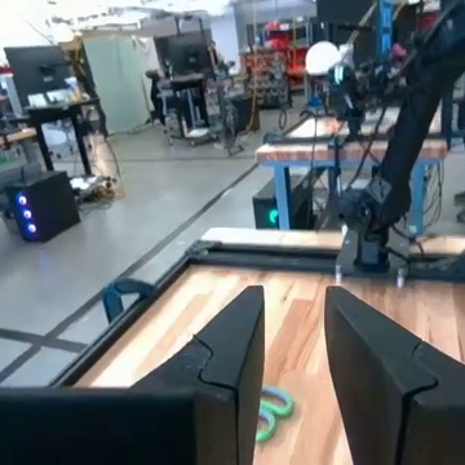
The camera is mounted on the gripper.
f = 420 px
How long is a straight line from the fingertips to the green-handled scissors at (x=271, y=411)?
(a) 154 centimeters (b) 292 centimeters (c) 81 centimeters (d) 43 centimeters
Answer: d
